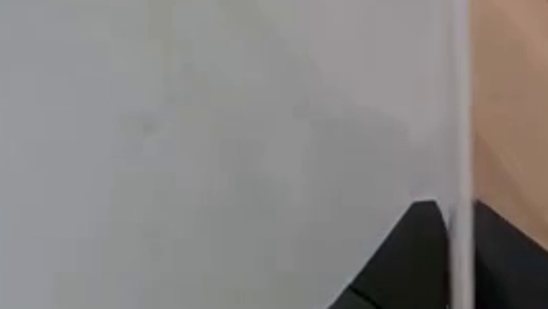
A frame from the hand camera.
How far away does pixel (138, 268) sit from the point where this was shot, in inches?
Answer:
9.7 inches.
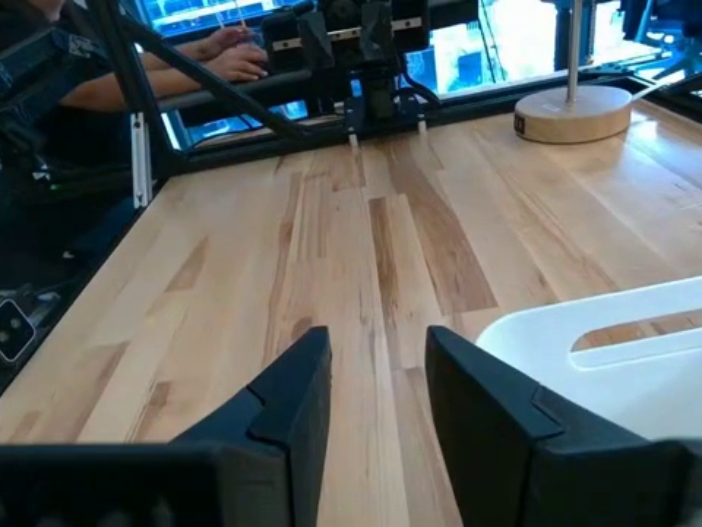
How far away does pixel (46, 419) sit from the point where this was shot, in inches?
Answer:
13.4 inches.
